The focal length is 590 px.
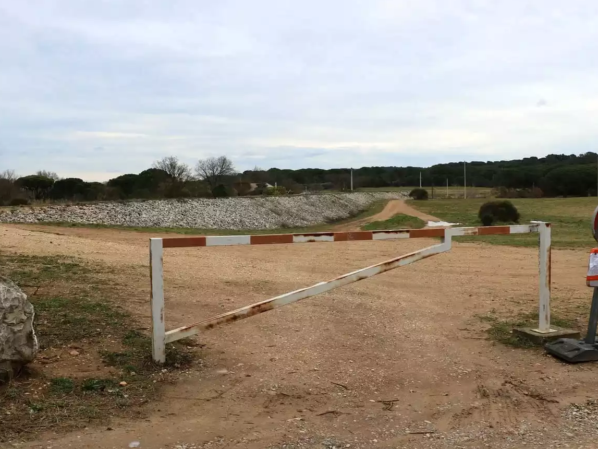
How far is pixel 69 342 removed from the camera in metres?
5.50

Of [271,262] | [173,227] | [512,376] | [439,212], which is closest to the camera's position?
[512,376]

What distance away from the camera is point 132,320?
6434mm

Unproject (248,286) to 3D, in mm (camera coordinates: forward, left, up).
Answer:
(9637, 834, -1016)

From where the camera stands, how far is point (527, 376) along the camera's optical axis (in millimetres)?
5145

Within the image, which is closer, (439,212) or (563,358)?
(563,358)

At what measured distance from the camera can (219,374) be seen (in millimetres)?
5027

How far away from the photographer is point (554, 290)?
9736mm

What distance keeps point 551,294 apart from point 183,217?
25.9 m

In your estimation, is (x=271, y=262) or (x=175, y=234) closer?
(x=271, y=262)

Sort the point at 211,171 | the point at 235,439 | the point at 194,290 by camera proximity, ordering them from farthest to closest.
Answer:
the point at 211,171
the point at 194,290
the point at 235,439

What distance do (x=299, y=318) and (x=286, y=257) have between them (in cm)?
789

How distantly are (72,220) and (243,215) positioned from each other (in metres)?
12.9

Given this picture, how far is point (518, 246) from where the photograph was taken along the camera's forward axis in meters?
18.9

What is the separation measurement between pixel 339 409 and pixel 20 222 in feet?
79.2

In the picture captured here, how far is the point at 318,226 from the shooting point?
44654 millimetres

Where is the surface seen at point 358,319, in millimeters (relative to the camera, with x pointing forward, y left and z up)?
(7153, -727, -1157)

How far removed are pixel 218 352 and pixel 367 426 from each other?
78.2 inches

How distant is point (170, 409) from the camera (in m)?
4.27

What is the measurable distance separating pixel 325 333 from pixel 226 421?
2.52 metres

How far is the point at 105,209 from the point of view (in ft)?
97.1

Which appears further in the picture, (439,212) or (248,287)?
(439,212)

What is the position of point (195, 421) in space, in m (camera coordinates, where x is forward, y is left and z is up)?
(4.07, 0.72, -1.36)
